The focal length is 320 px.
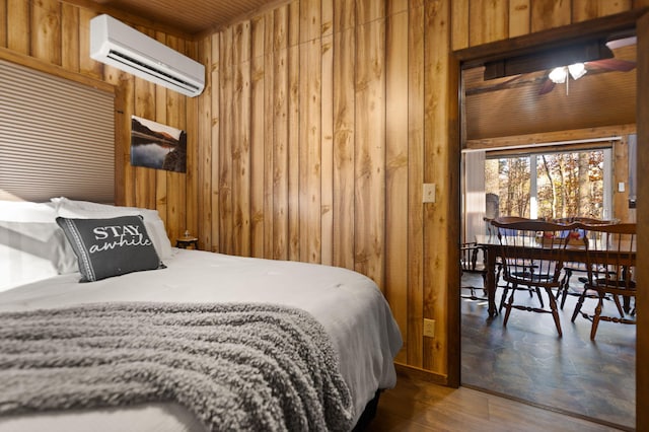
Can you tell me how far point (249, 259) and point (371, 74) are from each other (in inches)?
59.6

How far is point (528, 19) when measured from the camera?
1.76 meters

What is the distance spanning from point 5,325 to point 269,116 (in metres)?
2.21

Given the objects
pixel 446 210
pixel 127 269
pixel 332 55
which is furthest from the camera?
pixel 332 55

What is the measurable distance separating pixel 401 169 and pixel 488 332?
6.02 feet

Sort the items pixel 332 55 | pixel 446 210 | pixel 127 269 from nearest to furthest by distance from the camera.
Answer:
pixel 127 269, pixel 446 210, pixel 332 55

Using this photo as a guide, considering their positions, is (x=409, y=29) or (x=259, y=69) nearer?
(x=409, y=29)

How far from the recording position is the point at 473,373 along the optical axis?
2160mm

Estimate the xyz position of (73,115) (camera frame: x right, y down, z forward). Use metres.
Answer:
(-1.75, -0.70, 2.24)

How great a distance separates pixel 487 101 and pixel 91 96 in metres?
5.45

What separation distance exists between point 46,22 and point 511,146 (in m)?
6.22

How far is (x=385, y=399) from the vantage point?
1859 mm

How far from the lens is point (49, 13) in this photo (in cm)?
216

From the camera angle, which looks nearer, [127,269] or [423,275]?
[127,269]

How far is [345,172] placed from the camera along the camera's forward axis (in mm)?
2352

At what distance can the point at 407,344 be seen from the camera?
2131 millimetres

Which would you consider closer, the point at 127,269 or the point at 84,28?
the point at 127,269

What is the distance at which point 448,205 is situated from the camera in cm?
198

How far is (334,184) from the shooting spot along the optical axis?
2398 mm

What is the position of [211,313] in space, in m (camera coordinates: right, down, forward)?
(-0.34, 0.30, 0.97)

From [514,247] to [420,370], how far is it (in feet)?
5.56

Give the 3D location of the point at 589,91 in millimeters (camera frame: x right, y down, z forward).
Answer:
(3897, -1826, 4711)

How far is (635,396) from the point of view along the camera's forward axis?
69.6 inches
